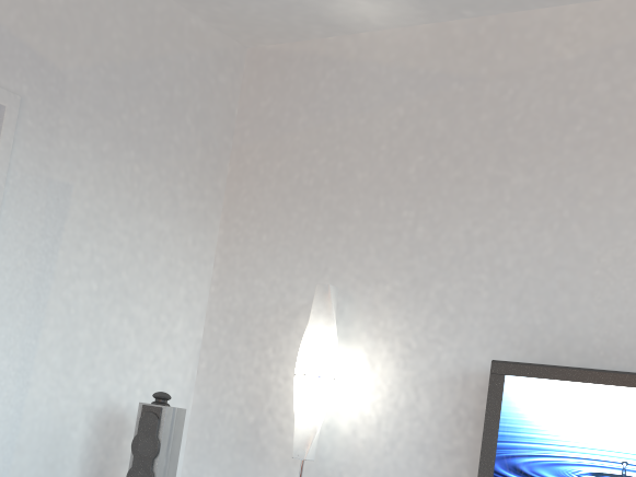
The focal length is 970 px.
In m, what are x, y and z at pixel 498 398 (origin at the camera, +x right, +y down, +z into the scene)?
(0.87, 0.78, 4.70)

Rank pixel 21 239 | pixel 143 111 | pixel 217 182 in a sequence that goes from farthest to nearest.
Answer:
pixel 217 182, pixel 143 111, pixel 21 239

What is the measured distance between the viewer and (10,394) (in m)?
4.87

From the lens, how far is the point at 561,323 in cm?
488

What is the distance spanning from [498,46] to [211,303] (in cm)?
232

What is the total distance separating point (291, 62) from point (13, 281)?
235 centimetres

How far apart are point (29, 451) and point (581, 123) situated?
333 centimetres

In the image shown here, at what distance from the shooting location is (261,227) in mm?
6063

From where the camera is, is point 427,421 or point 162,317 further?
point 162,317

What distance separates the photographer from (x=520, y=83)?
5.32 meters

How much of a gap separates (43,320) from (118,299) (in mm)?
558

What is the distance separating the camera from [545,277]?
498 cm

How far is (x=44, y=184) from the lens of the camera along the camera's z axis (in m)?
5.06

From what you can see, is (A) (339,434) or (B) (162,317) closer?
(A) (339,434)

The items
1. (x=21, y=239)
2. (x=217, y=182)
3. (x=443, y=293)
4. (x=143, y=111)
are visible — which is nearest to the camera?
(x=21, y=239)

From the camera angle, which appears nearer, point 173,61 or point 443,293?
point 443,293

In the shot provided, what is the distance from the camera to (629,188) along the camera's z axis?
4859mm

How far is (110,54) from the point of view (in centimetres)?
545

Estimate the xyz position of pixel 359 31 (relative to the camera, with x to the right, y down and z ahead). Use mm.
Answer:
(247, -1246, 5968)

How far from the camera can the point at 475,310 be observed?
5.15 m

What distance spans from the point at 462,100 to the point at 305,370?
174cm

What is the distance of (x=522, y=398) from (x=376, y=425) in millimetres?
966

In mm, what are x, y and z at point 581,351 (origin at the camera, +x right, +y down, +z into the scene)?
(1289, 556, 4786)
